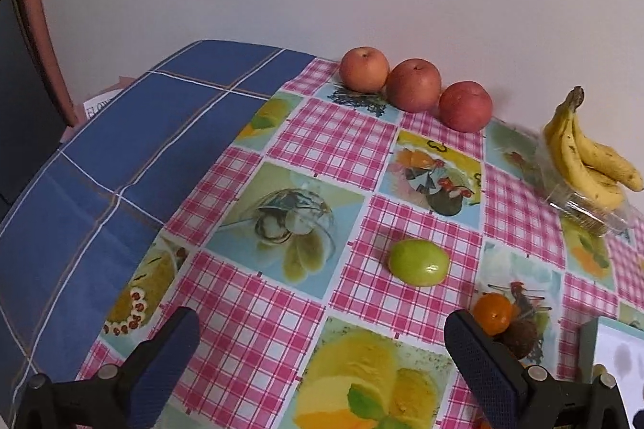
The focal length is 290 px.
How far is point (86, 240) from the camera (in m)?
0.238
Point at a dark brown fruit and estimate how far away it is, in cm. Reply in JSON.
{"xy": [520, 336], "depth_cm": 19.0}
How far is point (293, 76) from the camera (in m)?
0.406
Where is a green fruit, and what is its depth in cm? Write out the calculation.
Location: (416, 262)
Edges: (414, 285), (422, 239)
Apparent span = sqrt((422 - 414)^2 + (285 - 239)^2) = 47 px
Real span ≈ 3.7 cm
Distance = focal length * real span / apparent span = 290 * 3.7 / 47 = 22.8 cm
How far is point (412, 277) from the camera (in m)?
0.220
